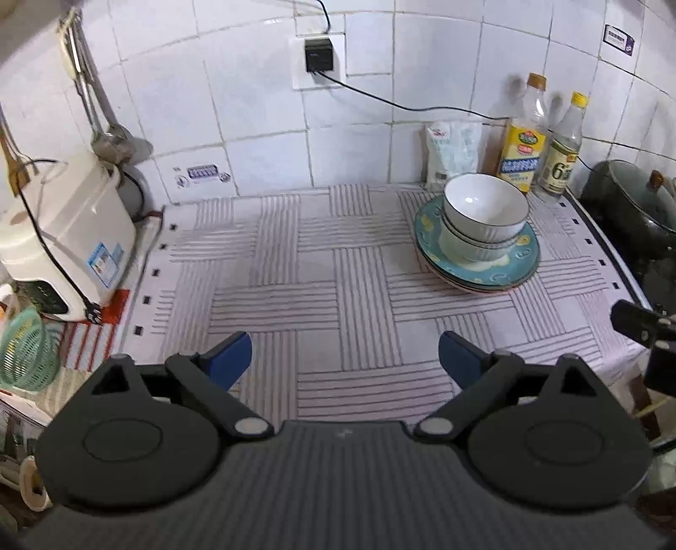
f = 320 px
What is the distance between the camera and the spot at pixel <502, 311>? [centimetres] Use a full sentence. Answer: Seen from the camera, the spot at pixel <502, 311> lies at a depth of 40.8 centimetres.
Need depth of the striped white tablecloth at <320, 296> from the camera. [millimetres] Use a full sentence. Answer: Along the camera's viewing axis, the striped white tablecloth at <320, 296> is 439 millimetres out.
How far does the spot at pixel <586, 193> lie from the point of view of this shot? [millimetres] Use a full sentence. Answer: The spot at pixel <586, 193> appears at a camera distance of 646 millimetres.
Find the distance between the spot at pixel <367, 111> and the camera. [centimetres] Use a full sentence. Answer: The camera sees the spot at pixel <367, 111> at a depth of 49.7 centimetres.
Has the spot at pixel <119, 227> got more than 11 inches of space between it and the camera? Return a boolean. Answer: True
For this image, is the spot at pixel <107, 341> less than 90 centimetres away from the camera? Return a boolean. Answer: True
